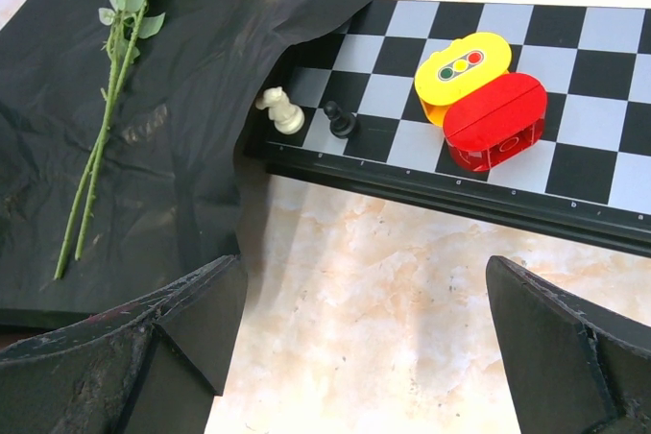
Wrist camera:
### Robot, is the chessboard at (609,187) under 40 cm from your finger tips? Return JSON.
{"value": true}

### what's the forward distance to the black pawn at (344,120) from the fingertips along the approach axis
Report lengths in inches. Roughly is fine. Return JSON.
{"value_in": 6}

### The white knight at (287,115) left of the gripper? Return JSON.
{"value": true}

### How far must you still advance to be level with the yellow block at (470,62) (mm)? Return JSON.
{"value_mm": 159}

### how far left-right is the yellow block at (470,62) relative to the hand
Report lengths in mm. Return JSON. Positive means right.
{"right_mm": 66}

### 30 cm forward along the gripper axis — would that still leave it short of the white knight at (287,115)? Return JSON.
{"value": false}

